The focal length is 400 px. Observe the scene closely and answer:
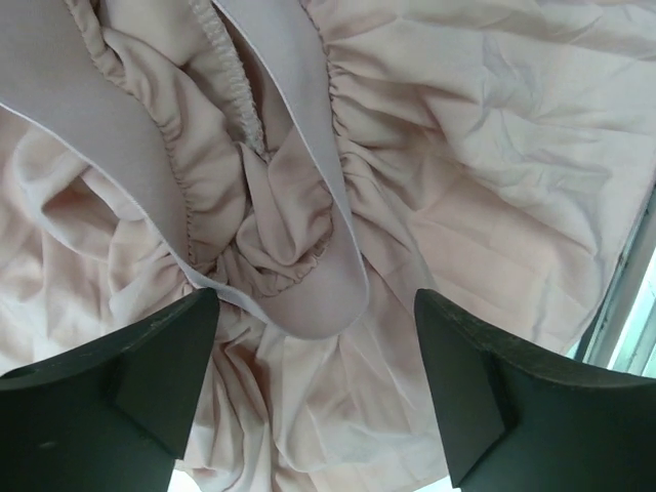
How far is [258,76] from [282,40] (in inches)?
1.79

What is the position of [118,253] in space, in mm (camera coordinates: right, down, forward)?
(-86, 1, 161)

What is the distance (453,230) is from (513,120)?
0.06 meters

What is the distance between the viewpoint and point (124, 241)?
16.1cm

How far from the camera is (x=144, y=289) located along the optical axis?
0.496 feet

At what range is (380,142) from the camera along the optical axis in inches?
6.35

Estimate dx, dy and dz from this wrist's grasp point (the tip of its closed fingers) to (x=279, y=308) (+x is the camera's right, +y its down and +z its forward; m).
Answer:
(-0.016, 0.007, 0.017)

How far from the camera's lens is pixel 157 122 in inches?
5.73

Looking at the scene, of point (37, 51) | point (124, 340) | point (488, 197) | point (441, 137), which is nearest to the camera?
point (124, 340)

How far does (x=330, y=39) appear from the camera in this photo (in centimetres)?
14.0

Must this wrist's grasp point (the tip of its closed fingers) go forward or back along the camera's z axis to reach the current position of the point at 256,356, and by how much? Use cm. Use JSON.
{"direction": "forward", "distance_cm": 4.9}

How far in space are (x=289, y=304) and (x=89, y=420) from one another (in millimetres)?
98

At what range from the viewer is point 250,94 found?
0.535ft

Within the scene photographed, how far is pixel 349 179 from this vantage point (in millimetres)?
157

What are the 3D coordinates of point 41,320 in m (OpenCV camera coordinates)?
(-0.121, 0.029, 0.166)

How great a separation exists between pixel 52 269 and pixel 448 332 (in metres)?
0.16

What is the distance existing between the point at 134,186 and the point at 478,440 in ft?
0.40

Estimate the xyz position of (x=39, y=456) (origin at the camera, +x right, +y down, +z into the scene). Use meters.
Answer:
(-0.045, 0.032, 0.062)

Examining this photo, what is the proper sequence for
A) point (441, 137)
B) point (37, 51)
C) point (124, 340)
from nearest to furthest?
point (124, 340), point (37, 51), point (441, 137)

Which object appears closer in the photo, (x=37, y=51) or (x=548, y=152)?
(x=37, y=51)

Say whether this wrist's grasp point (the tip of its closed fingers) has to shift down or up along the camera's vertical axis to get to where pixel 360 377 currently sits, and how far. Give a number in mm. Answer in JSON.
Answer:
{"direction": "down", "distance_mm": 44}

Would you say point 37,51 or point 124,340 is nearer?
point 124,340

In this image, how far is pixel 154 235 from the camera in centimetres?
15.6

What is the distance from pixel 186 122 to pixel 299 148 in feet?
0.14

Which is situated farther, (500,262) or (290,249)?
(500,262)

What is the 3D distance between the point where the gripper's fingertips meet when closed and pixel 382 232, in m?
0.04

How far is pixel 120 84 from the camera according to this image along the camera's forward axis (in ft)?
0.47
